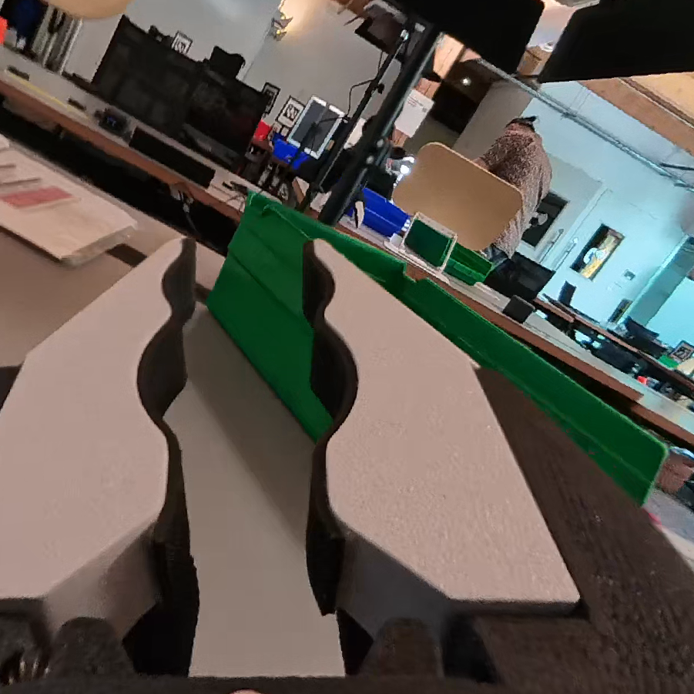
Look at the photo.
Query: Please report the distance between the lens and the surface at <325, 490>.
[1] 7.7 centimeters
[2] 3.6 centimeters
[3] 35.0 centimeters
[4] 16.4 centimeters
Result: [1]
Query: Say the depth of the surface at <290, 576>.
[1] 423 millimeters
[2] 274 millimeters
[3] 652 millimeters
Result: [2]
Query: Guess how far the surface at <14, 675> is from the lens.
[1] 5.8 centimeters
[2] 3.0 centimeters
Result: [1]
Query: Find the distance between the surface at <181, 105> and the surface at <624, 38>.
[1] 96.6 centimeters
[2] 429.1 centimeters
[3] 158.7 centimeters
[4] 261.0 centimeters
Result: [4]
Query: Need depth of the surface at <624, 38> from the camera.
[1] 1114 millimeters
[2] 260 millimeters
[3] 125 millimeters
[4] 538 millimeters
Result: [4]
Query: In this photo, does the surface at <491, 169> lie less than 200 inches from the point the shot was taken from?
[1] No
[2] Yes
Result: [2]
